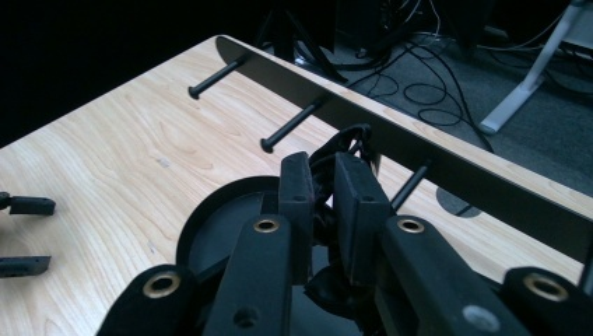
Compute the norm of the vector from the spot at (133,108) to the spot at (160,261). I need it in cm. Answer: About 28.8 centimeters apart.
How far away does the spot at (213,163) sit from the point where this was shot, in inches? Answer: Close to 15.7 inches.
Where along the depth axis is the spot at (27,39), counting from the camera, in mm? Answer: Somewhere near 871 millimeters.
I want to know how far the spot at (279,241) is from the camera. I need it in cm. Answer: It's roughly 6.7 centimeters from the lens.
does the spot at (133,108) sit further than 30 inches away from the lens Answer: no
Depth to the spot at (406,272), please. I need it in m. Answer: 0.060 meters or so.
